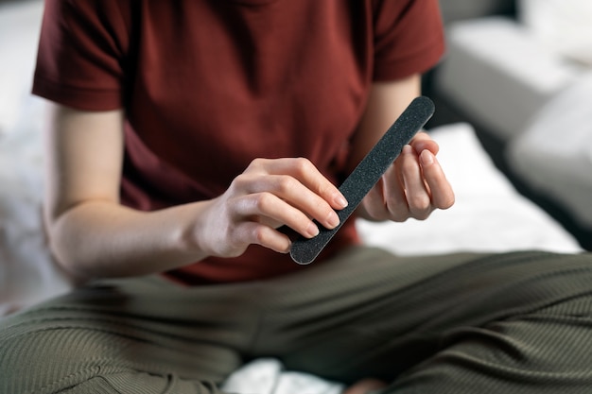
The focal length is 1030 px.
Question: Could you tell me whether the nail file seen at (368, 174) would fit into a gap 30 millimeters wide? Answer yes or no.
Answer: yes

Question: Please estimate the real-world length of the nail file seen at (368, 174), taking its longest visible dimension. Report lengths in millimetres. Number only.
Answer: 173

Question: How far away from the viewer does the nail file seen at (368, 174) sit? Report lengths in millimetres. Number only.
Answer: 844

